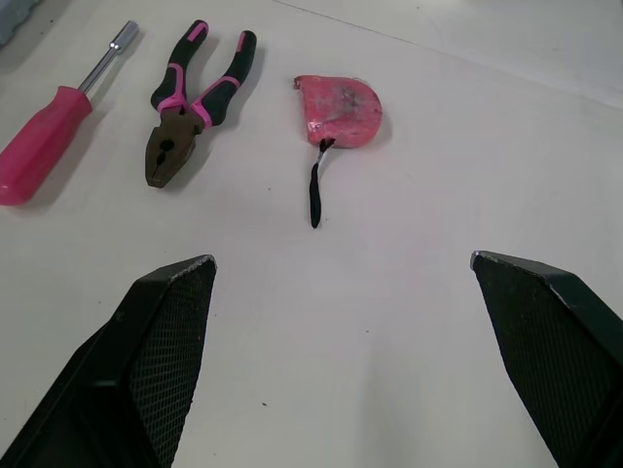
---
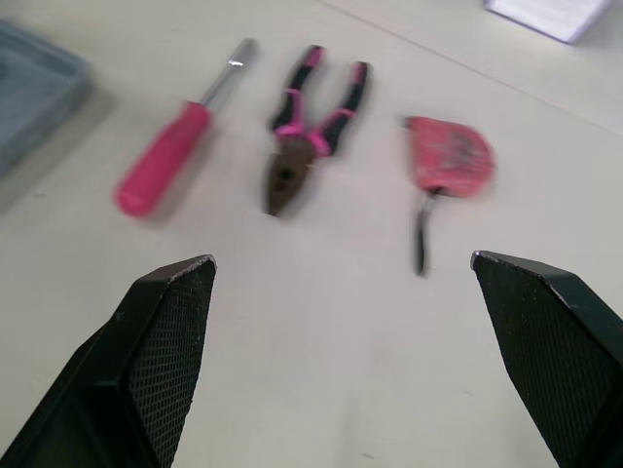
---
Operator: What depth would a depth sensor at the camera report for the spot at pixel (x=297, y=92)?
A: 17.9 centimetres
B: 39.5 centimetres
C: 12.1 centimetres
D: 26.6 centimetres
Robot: D
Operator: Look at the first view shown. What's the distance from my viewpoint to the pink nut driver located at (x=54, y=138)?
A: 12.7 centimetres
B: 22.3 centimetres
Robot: B
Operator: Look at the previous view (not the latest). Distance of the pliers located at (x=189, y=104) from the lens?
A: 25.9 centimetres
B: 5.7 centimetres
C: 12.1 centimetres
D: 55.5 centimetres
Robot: A
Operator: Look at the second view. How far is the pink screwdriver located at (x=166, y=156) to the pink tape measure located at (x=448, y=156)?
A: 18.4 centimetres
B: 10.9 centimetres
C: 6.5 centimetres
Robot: A
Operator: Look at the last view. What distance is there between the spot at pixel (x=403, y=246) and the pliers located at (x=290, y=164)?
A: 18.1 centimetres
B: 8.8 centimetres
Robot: B
